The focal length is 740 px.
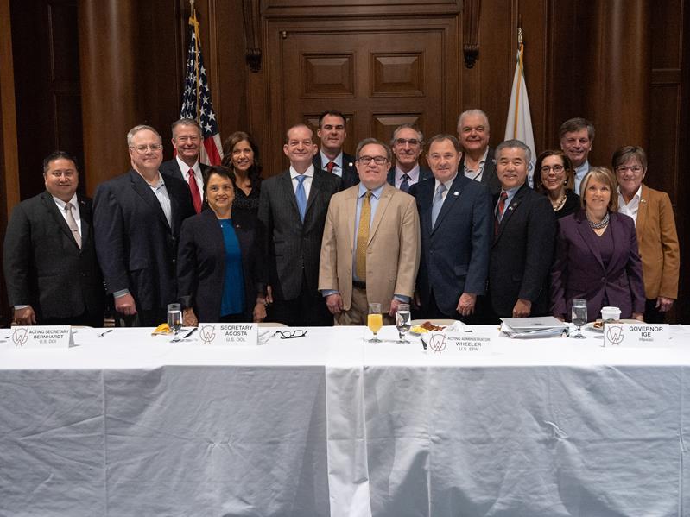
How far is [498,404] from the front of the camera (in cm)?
235

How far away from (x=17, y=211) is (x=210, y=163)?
163 cm

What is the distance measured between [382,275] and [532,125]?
2.33 metres

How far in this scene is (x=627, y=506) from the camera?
2.34 m

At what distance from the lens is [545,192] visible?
3.83 m

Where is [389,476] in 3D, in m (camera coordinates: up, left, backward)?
(-0.70, -0.14, -2.36)

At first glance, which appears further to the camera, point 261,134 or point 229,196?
point 261,134

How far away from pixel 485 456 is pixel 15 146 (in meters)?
3.70

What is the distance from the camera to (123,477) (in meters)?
2.41

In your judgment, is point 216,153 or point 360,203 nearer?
point 360,203

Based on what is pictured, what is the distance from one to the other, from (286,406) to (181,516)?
19.5 inches

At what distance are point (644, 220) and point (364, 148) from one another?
1509 millimetres

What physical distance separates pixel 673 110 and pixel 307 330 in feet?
11.6

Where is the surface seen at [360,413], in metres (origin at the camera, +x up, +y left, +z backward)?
(-0.50, -0.05, -2.36)

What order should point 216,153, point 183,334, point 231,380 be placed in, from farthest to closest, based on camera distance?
1. point 216,153
2. point 183,334
3. point 231,380

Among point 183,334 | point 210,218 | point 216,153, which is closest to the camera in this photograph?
point 183,334

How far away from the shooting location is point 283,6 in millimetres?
5357

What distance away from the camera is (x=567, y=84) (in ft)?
17.2

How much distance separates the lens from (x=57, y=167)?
357 cm

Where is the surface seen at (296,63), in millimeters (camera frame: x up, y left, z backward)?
(1433, 355, -5427)

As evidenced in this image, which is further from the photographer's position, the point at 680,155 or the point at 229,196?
the point at 680,155

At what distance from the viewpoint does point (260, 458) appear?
239 cm

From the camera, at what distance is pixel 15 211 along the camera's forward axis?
357cm
